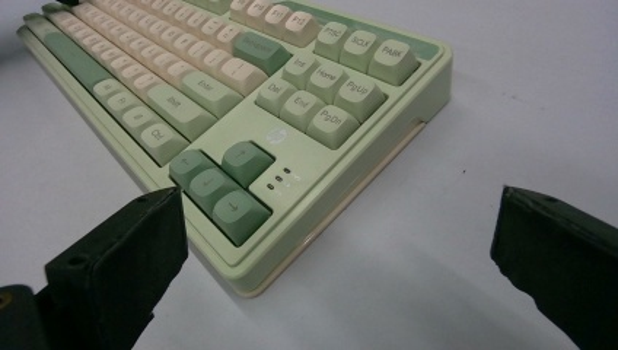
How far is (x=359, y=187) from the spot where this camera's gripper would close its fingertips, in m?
0.04

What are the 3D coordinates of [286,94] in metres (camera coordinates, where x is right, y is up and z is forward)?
(-0.010, 0.040, 0.156)

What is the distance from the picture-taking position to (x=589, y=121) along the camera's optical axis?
153 millimetres

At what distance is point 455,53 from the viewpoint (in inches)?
7.91

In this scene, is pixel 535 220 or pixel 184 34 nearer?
pixel 535 220

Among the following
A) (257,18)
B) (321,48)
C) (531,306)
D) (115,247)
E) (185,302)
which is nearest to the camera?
(115,247)

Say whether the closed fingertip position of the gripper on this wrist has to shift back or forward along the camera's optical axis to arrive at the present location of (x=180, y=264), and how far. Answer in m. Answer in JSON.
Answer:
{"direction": "back", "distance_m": 0.026}

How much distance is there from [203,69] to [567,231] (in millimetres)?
188

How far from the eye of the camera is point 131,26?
249 mm

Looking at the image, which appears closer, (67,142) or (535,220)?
(535,220)

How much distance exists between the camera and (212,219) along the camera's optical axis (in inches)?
5.13

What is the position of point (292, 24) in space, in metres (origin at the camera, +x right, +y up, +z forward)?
(-0.009, 0.088, 0.183)

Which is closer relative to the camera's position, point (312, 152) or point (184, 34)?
point (312, 152)

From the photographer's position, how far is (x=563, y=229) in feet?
0.22

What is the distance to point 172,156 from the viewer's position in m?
0.16

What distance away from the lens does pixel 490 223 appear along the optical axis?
0.431 feet

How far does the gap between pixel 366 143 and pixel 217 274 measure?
3.41 inches

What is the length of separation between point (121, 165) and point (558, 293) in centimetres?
21.0

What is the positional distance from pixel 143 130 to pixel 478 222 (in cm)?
16.8

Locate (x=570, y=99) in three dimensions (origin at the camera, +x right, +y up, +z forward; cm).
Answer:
(13.6, 3.9, 16.3)

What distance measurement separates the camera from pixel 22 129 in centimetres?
23.6

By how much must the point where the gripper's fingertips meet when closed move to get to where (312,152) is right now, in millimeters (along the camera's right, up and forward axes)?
(-7, 18, 26)

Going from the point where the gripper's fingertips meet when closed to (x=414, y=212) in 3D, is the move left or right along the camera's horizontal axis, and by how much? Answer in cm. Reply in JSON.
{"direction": "right", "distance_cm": 3.9}

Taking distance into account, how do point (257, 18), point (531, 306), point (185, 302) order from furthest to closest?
point (257, 18), point (185, 302), point (531, 306)

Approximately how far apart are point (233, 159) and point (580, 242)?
118 mm

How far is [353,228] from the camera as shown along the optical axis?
14.1 cm
